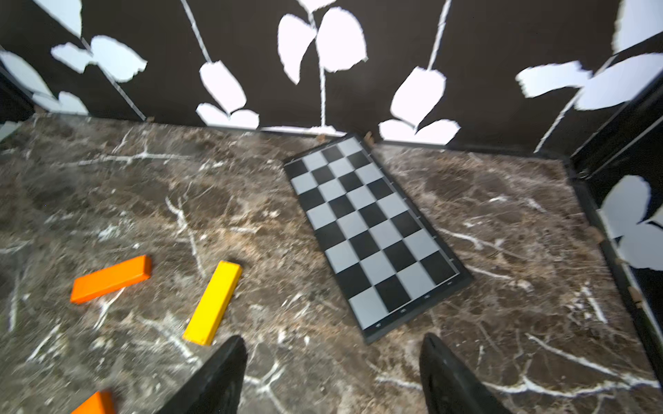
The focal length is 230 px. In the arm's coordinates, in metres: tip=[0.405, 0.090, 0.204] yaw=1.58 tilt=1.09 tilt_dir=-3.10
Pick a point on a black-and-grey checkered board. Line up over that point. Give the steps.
Black-and-grey checkered board: pixel (372, 229)
Spot straight below the gripper: (337, 375)
Gap right in the image: about 0.048 m
Gap up in the image: about 0.146 m
Image right, in the arm's axes = (cos(yaw), sin(yaw)) = (cos(1.58), sin(1.58)) = (-0.009, 1.000)
Image up, in the arm's axes = (-sin(yaw), cos(yaw)) = (-1.000, -0.009)
Move = gap right * image right + gap up * image up = 0.048 * (-0.009, 1.000) + 0.146 * (-1.000, -0.009) = (-0.146, 0.047) m
Target = tip + move = (0.405, 0.090) + (-0.146, 0.047) = (0.259, 0.137) m
Distance to move = sqrt((-0.146)^2 + 0.047^2) = 0.153 m
Already lined up (within 0.02 m)? 0.153 >= 0.02, so no
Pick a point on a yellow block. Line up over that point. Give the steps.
Yellow block: pixel (213, 302)
Spot straight below the gripper: (337, 375)
Gap right in the image: about -0.147 m
Gap up in the image: about 0.065 m
Image right, in the arm's axes = (cos(yaw), sin(yaw)) = (cos(1.58), sin(1.58)) = (-0.009, 1.000)
Image up, in the arm's axes = (-sin(yaw), cos(yaw)) = (-1.000, -0.009)
Move = gap right * image right + gap up * image up = -0.147 * (-0.009, 1.000) + 0.065 * (-1.000, -0.009) = (-0.064, -0.148) m
Target = tip + move = (0.405, 0.090) + (-0.064, -0.148) = (0.341, -0.058) m
Distance to move = sqrt((-0.064)^2 + (-0.148)^2) = 0.161 m
Already lined up (within 0.02 m)? 0.161 >= 0.02, so no
